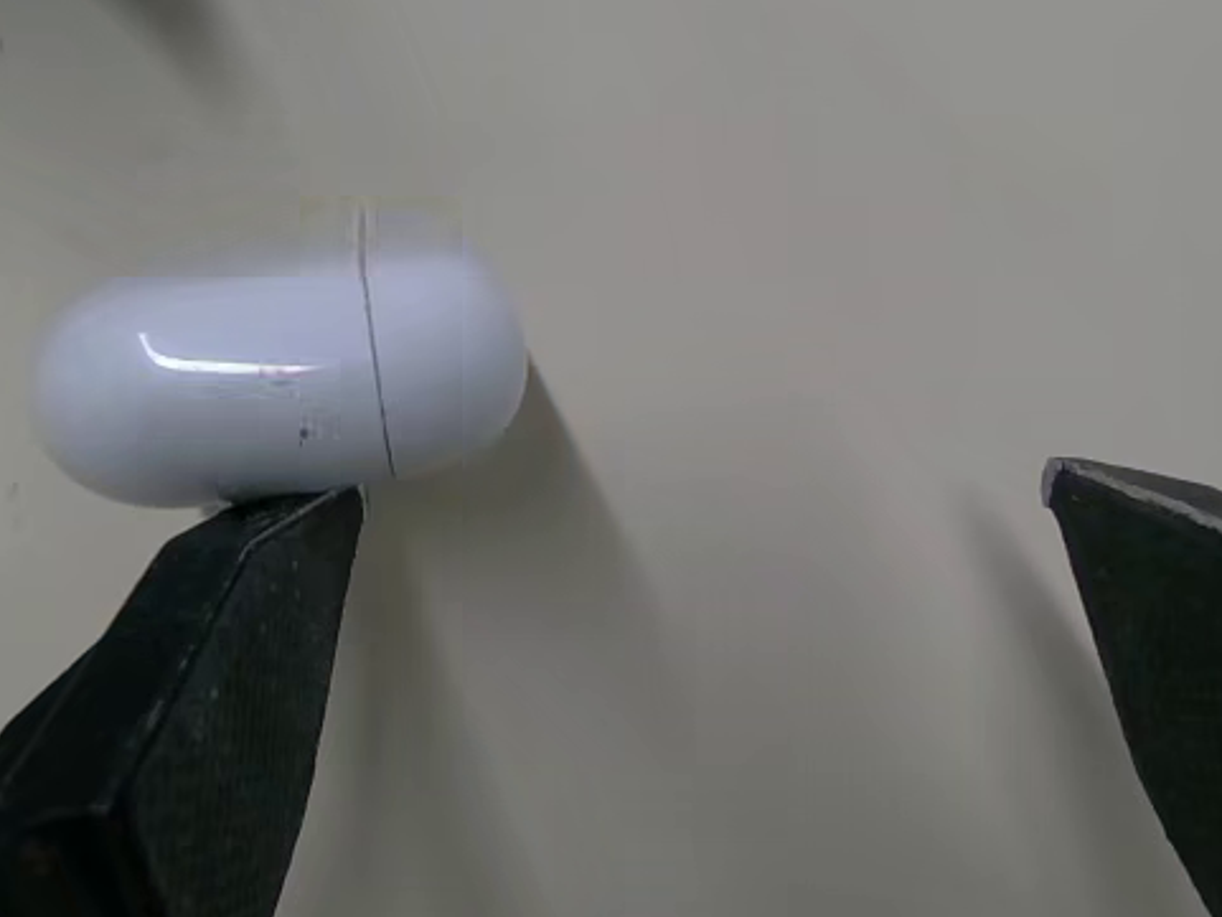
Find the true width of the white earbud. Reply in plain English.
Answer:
The white earbud has a width of 0.020 m.
